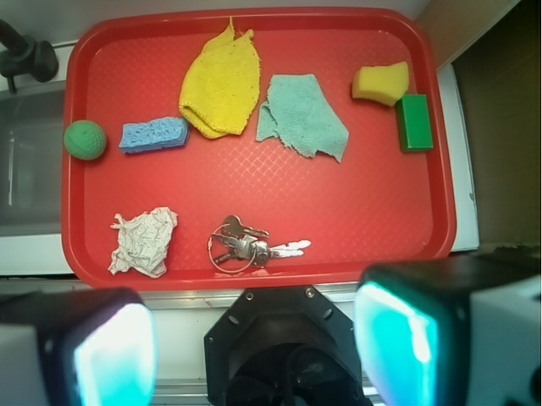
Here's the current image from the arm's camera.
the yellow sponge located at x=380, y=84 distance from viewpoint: 27.8 cm.
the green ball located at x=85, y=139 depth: 26.2 cm.
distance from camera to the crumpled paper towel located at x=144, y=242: 24.7 cm.
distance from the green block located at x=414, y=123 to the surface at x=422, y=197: 7.9 cm.
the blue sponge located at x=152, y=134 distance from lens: 27.5 cm.
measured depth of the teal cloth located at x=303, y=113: 29.1 cm.
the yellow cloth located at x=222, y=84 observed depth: 29.0 cm.
